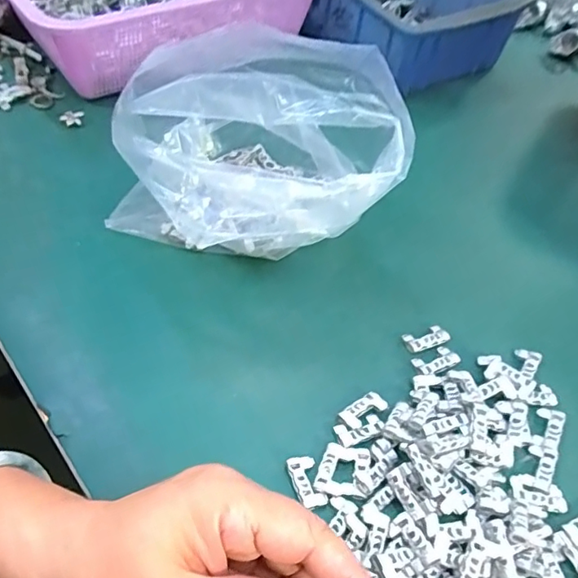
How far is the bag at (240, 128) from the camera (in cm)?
37.3
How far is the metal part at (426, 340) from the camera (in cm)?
36.9
